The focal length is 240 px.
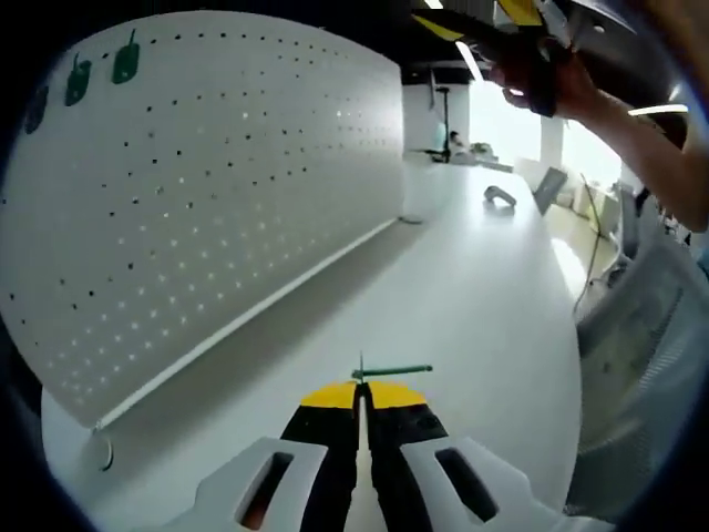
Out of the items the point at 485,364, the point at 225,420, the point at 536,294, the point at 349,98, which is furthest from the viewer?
the point at 349,98

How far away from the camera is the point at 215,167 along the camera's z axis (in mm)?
183

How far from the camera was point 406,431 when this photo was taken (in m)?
0.063

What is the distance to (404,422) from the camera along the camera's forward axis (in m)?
0.067

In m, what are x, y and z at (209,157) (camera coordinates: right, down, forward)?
(-0.141, -0.107, 0.174)

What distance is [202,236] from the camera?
0.636 ft

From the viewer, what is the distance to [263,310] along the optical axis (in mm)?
278

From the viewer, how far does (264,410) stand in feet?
0.540

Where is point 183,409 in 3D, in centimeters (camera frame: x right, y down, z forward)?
(-16.8, 13.4, 15.0)

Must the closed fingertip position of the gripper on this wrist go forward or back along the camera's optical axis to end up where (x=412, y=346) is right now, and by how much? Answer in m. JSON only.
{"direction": "forward", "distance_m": 0.099}

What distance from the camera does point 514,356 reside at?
0.192 meters

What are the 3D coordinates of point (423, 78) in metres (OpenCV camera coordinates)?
(1.505, -4.379, 3.883)

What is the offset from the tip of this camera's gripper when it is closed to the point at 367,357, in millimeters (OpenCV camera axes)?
(12, 33, 91)

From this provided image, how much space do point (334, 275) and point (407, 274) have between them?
0.347 ft

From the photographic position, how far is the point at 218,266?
21.8cm

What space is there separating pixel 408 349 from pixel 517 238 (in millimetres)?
395

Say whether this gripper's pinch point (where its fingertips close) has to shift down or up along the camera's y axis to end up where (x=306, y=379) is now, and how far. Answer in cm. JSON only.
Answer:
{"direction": "down", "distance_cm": 4.9}

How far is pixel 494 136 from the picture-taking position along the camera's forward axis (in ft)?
12.547

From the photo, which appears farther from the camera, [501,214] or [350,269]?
[501,214]

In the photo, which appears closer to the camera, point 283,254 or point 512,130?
point 283,254

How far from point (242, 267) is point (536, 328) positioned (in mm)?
356

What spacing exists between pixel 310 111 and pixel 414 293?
0.898 feet

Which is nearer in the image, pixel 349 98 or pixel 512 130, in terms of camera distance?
pixel 349 98

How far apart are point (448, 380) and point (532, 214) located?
0.680 metres

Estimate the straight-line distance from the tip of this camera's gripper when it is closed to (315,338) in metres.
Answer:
0.125

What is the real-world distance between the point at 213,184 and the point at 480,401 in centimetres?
31.5

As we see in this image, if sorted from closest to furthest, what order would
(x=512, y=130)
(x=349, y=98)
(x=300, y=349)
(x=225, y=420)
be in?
(x=225, y=420), (x=300, y=349), (x=349, y=98), (x=512, y=130)
